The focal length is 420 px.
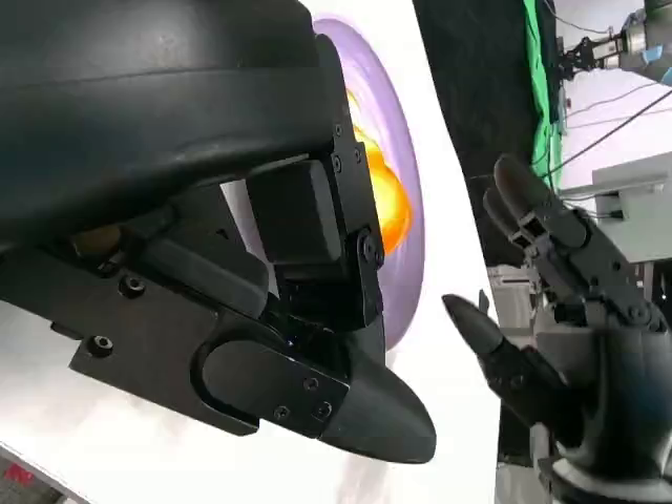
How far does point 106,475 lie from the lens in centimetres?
13.1

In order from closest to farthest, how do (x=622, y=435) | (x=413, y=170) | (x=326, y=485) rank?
(x=622, y=435)
(x=326, y=485)
(x=413, y=170)

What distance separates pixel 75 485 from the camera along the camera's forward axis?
0.403ft

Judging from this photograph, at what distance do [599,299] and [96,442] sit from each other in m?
0.21

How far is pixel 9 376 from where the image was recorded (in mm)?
111

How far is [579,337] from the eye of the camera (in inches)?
7.43

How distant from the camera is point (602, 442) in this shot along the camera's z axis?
181 millimetres

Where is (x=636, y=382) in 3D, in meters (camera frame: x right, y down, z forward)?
(0.123, 0.054, 0.171)

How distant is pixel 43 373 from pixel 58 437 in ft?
0.07

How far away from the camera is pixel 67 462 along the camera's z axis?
122 millimetres

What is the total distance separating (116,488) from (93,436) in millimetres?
20

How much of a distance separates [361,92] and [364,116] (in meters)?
0.02

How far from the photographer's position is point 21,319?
0.375 ft

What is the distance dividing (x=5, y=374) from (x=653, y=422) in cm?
23.2

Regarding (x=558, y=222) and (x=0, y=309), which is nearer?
(x=0, y=309)

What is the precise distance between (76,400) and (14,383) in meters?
0.02

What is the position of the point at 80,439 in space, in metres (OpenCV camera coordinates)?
(-0.080, 0.057, 0.125)

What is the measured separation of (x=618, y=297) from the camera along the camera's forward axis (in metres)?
0.19

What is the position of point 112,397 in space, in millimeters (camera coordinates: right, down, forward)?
(-76, 48, 135)

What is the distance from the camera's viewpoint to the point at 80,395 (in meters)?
0.13

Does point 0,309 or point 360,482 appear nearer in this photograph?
point 0,309

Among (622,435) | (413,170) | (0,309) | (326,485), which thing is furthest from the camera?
(413,170)

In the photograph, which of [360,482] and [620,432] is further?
[360,482]
